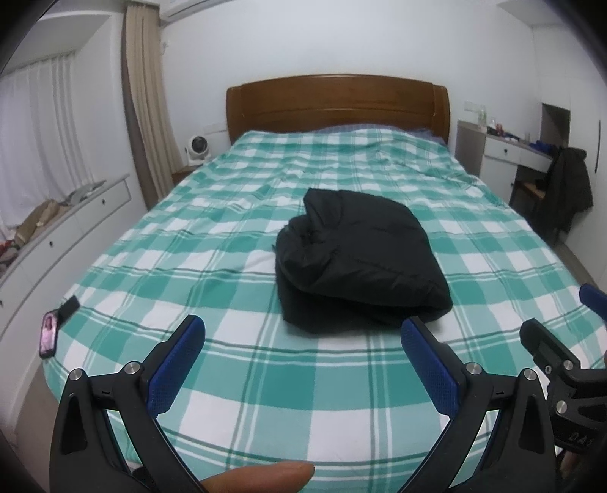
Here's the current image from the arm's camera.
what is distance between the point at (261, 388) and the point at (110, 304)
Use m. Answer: Approx. 0.404 m
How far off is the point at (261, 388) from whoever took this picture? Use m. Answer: Approx. 0.272 m
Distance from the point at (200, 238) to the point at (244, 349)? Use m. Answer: Approx. 0.372 m
